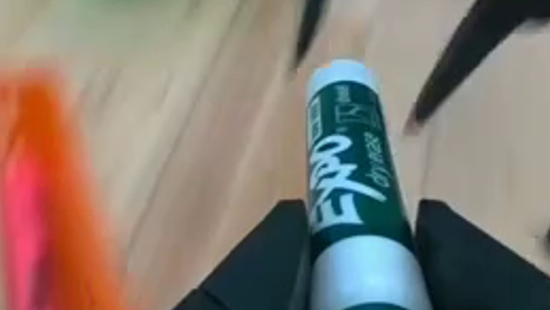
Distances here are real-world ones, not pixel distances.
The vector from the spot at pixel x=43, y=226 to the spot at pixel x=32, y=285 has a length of 25 mm.
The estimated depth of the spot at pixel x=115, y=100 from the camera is 344 mm.
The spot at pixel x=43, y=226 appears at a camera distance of 272 mm.
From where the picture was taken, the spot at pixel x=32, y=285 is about 256 mm away.
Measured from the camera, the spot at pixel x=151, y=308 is 281 mm away.
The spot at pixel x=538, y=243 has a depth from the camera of 332 mm.
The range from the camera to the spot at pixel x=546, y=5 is 242 mm.
